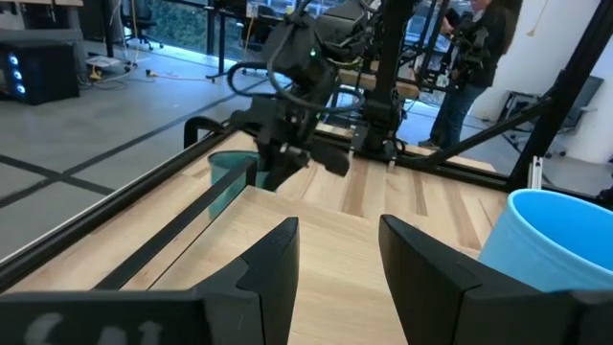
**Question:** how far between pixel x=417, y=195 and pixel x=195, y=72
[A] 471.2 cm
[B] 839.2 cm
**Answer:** A

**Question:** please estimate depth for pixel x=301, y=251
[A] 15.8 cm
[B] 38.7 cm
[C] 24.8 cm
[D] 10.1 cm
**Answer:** C

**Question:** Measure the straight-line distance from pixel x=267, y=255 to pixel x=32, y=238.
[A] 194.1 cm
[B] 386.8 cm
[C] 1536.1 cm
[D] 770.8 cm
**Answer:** A

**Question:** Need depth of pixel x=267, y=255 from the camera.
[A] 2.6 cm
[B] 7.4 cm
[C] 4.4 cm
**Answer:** B

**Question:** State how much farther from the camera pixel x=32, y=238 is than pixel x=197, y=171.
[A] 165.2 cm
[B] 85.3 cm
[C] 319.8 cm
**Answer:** B

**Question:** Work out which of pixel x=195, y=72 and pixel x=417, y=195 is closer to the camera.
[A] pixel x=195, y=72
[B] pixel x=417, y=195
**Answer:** B

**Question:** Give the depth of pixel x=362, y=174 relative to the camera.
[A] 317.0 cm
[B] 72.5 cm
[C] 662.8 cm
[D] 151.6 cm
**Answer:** B

